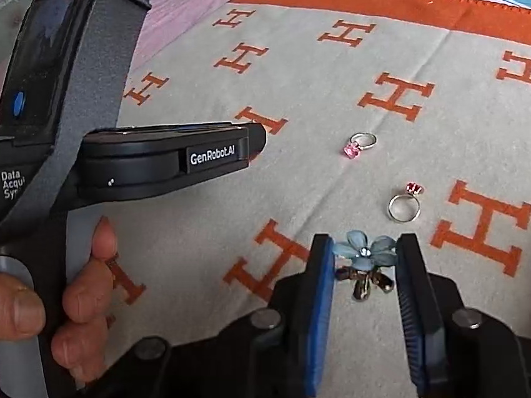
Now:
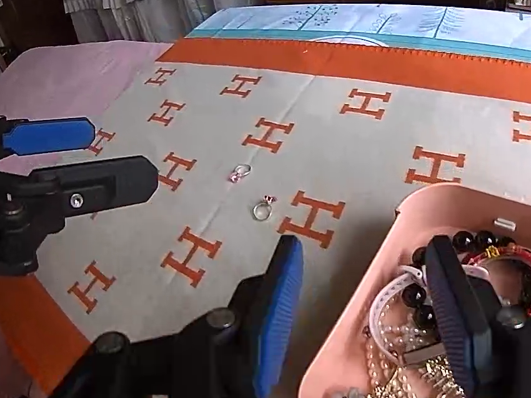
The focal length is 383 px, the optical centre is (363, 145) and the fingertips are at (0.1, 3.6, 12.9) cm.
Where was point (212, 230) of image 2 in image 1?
[316, 230]
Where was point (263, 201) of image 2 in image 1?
[404, 191]
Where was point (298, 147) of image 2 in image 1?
[445, 117]
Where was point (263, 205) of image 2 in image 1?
[405, 198]
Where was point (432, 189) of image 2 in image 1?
out of view
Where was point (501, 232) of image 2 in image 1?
out of view
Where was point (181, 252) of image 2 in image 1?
[260, 261]
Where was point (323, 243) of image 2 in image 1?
[507, 267]
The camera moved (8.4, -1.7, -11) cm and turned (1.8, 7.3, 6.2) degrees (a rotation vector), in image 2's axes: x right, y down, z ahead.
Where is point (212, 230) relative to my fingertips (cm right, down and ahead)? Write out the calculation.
Match in image 1: (316, 230)
Lens distortion: too large to triangulate
Depth ≈ 30.5 cm
Right of the camera ≈ -12.9 cm
Down from the camera ≈ 7.3 cm
Offset = (right, down, depth) - fingertips = (-12.9, 7.3, 30.5) - (0.1, 3.6, 12.9) = (-13.0, 3.7, 17.6) cm
Would closing now pinch that exact spot? no
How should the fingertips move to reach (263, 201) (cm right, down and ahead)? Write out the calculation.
Match in image 1: (404, 191)
Lens distortion: small
Corrected for the turn = (404, 191) rotated by (-1.8, -7.3, -6.2) degrees = (361, 201)
Shift in x = 361 - 263 = 98 px
Pixels from centre = 361 - 363 = -2 px
Depth = (focal length · move right - pixels from centre · move ahead) / shift = (383 · 8.4 - (-2) · (-11)) / 98 = (3217.2 - 22) / 98 = 3195.2 / 98 = 32.6 cm
Right of the camera ≈ -8.8 cm
Down from the camera ≈ 4.9 cm
Offset = (right, down, depth) - fingertips = (-8.8, 4.9, 32.6) - (0.1, 3.6, 12.9) = (-8.9, 1.3, 19.7) cm
Would closing now pinch that exact spot? no
